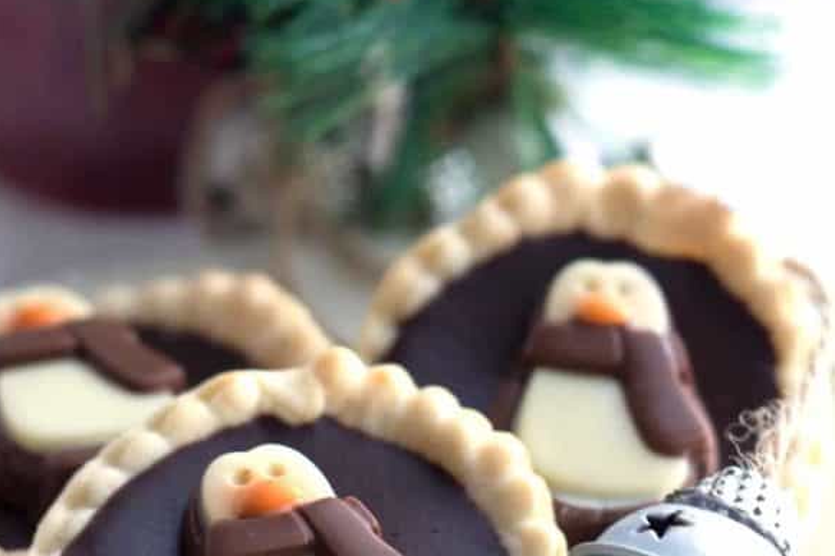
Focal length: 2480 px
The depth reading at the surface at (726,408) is 15 in.
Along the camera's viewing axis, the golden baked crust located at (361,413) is 14 in out.
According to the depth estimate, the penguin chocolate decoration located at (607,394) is 14 in from the camera.
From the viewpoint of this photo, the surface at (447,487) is 14 in away.
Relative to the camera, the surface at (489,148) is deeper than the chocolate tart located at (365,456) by 5 in.
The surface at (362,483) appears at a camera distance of 14 in.
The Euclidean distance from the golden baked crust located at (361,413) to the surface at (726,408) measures 2 in.
